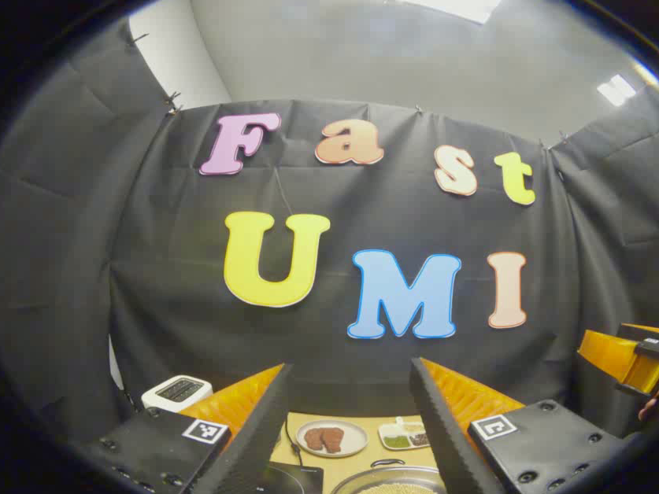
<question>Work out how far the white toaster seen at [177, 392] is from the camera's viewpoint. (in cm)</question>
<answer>48.5</answer>
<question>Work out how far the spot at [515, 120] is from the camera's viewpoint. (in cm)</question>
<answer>166.4</answer>
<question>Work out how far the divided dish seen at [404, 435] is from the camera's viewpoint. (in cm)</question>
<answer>54.3</answer>
